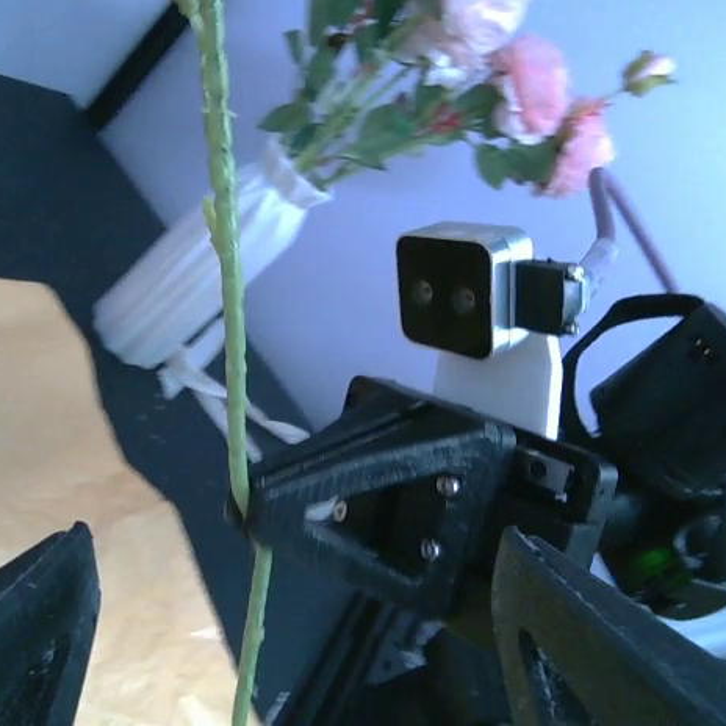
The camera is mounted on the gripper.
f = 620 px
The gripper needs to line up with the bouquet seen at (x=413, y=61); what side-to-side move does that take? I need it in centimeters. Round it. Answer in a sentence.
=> Centering the tool tip on the bouquet seen at (x=413, y=61) calls for a sideways translation of 8 cm right.
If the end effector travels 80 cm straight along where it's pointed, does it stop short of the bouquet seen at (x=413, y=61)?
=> No.
